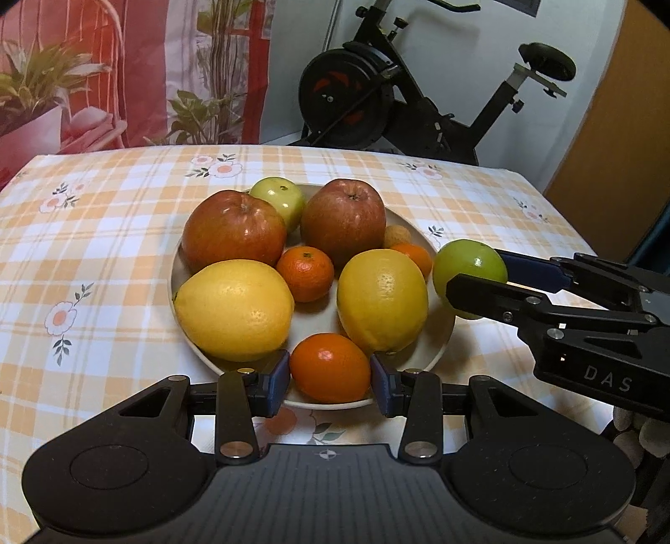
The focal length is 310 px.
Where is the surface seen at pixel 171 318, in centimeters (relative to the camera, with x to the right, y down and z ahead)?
(-10.5, 2.3, 19.0)

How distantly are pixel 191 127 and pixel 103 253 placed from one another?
0.608 m

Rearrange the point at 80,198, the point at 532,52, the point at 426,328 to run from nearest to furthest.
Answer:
the point at 426,328 < the point at 80,198 < the point at 532,52

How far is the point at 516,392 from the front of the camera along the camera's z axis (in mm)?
81

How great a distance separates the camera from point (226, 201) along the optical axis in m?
0.181

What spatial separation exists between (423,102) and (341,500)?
1083mm

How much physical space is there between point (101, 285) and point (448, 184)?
0.411 metres

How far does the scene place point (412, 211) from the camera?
0.322 metres

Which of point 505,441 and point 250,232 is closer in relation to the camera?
point 505,441

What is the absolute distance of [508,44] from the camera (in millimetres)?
822

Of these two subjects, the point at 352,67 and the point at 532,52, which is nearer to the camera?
the point at 532,52

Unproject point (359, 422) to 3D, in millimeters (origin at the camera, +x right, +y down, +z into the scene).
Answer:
(18, 80, 168)

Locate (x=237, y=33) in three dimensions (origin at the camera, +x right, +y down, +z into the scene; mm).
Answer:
(-236, -650, 594)

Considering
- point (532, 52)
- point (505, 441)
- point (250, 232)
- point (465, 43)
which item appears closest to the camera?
point (505, 441)

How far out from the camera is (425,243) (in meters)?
0.245

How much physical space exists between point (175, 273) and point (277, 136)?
4.809ft

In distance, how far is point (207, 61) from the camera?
583mm

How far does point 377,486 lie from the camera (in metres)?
0.050

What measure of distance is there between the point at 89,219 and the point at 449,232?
368mm

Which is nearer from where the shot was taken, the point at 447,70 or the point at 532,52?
the point at 532,52

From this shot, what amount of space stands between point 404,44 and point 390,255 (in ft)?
4.761

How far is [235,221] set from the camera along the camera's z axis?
17.6 cm

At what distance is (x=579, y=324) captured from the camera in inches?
3.78
